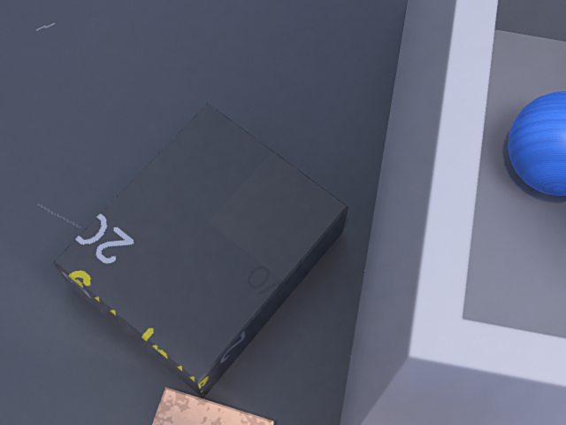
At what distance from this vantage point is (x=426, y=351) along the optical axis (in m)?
0.149

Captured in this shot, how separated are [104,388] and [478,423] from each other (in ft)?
0.541

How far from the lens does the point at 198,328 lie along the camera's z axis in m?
0.295

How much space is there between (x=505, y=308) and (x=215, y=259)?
0.112 metres

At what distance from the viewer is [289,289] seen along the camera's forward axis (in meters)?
0.319

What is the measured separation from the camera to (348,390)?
29.5cm

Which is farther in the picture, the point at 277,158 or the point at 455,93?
the point at 277,158

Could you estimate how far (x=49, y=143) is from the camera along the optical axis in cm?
35.1

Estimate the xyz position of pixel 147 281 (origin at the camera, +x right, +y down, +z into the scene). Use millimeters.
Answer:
(-48, 24, 301)

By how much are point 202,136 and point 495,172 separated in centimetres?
11.9

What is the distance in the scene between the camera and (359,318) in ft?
1.017

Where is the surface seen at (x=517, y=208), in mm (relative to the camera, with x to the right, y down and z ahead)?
(93, -2, 341)

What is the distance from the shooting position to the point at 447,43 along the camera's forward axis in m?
0.178

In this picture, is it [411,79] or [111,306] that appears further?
[111,306]

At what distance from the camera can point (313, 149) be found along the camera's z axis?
1.156 ft

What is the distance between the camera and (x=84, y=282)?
30.0 cm

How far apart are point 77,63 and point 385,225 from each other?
0.169 m

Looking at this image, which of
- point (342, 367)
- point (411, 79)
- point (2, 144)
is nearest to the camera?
point (411, 79)

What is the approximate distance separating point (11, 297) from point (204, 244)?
0.263 feet

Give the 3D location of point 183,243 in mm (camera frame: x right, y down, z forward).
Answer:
(-35, 11, 307)

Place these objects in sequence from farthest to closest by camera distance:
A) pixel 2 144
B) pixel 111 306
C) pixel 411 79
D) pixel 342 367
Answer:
pixel 2 144 > pixel 342 367 > pixel 111 306 > pixel 411 79

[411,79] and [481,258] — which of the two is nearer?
[411,79]

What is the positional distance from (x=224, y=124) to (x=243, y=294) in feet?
0.221
